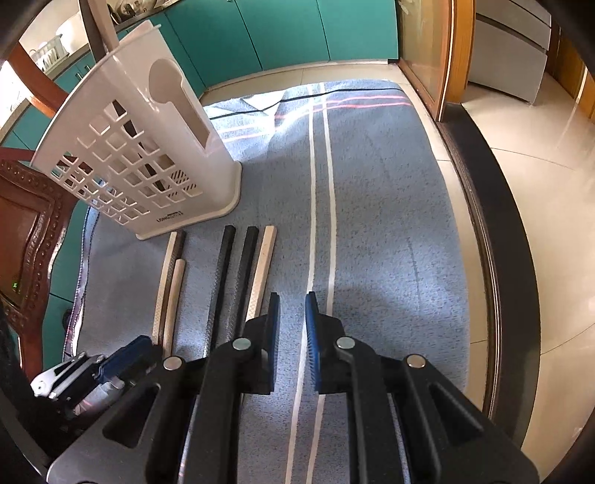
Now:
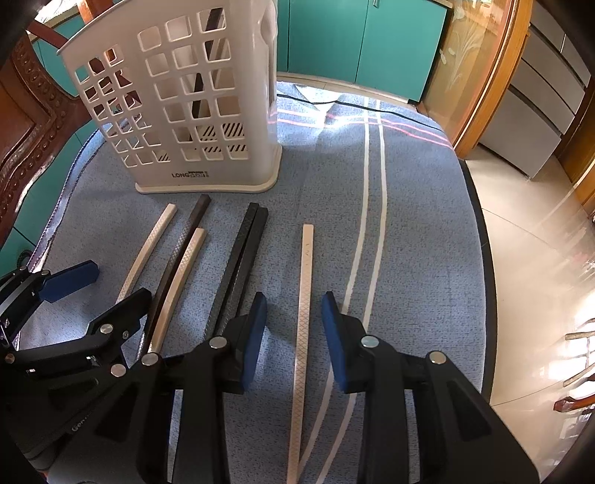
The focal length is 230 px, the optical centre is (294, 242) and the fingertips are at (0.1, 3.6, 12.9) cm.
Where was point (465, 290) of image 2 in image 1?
[432, 260]
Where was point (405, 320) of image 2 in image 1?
[370, 303]
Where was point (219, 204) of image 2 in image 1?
[198, 233]
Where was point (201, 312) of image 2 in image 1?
[199, 326]
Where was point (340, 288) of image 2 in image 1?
[301, 284]
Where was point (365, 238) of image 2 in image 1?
[317, 231]
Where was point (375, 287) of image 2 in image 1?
[334, 276]
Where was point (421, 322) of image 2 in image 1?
[388, 302]
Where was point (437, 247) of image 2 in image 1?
[393, 220]
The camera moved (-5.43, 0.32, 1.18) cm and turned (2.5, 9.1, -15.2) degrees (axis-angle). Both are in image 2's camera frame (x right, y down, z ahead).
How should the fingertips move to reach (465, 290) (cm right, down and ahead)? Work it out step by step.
Same point in image 1: (432, 260)
Lens distortion: too large to triangulate
Depth by eye ≈ 11.8 cm
Right of the camera ≈ 11.4 cm
Down from the camera ≈ 3.2 cm
Offset = (right, down, depth) - fingertips = (11.4, 3.2, 11.8) - (0.1, 3.6, 12.9) = (11.3, -0.4, -1.1) cm
Between the fingers? no
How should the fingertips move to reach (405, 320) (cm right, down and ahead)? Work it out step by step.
Same point in image 1: (370, 303)
Lens distortion: too large to triangulate
Depth by eye ≈ 11.9 cm
Right of the camera ≈ 6.6 cm
Down from the camera ≈ 4.6 cm
Offset = (right, down, depth) - fingertips = (6.6, 4.6, 11.9) - (0.1, 3.6, 12.9) = (6.5, 1.0, -1.0) cm
Between the fingers? no
